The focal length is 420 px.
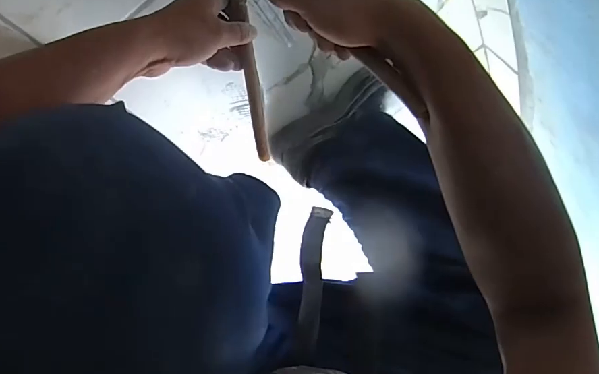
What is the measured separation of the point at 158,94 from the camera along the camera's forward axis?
1.754ft

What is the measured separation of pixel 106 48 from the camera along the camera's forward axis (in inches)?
10.79

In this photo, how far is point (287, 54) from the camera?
22.12 inches

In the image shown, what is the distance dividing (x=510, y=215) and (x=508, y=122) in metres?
0.06

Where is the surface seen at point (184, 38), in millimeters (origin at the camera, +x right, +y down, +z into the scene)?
(-93, -129, 334)

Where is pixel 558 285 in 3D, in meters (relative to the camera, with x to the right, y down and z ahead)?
(0.174, 0.057, 0.229)

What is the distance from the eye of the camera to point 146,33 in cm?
30.6

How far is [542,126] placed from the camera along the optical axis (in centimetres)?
66.9

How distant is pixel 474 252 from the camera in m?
0.29

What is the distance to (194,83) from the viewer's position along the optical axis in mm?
544

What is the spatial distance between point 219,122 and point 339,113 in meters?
0.19

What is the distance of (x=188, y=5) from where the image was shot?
339 mm

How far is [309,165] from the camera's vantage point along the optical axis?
0.64 meters

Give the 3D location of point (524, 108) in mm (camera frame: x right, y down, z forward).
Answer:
(455, -157, 729)
